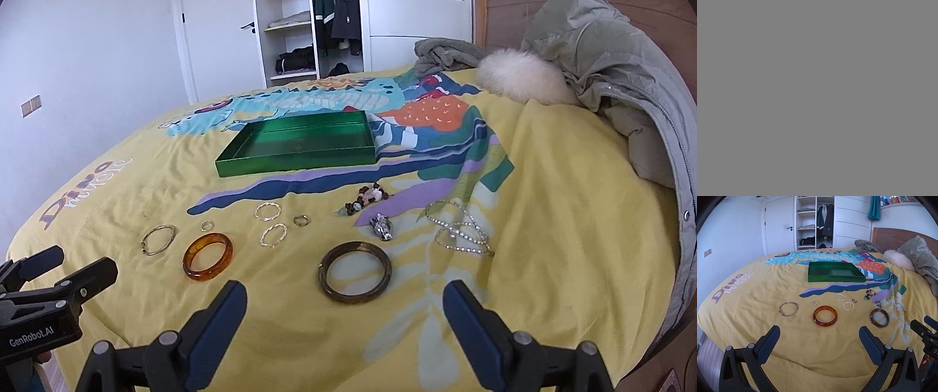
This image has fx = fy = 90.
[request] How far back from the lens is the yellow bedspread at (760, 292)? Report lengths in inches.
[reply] Around 14.5 inches
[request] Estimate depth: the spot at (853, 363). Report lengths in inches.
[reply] Around 6.8 inches
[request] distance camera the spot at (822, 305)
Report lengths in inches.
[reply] Around 12.7 inches
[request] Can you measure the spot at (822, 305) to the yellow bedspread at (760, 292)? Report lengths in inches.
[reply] Around 11.5 inches
